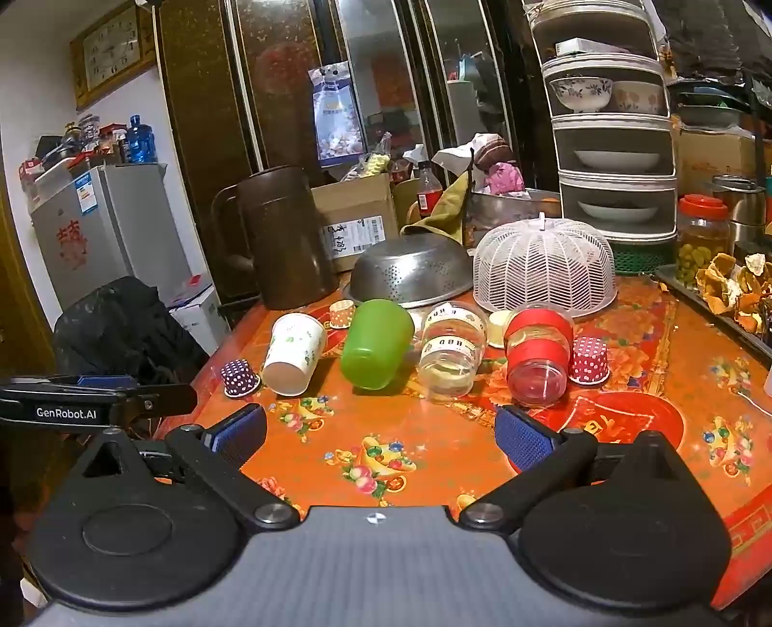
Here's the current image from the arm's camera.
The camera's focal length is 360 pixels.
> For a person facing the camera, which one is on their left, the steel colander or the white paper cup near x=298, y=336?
the steel colander
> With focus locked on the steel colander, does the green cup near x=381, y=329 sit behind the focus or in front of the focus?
in front of the focus
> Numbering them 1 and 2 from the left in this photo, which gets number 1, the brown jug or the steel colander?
the brown jug
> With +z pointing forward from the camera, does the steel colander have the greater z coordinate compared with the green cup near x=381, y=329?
yes
